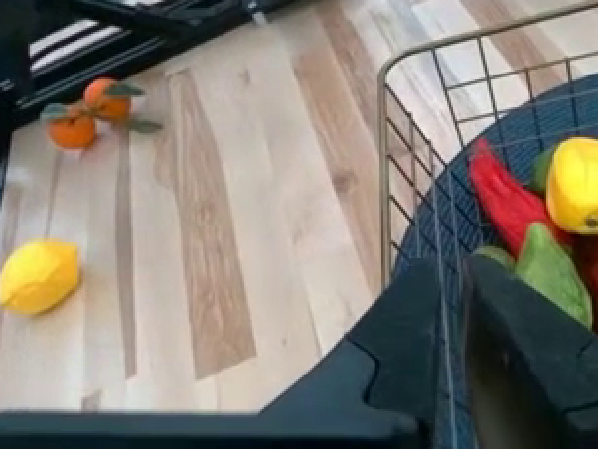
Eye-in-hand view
The estimated distance from the surface at (x=587, y=398) to the surface at (x=233, y=48) is 68.9 centimeters.
The range from the camera to the surface at (x=585, y=165) is 34.3 centimeters.
Of the surface at (x=481, y=167) and the surface at (x=233, y=48), the more distant from the viewpoint is the surface at (x=233, y=48).
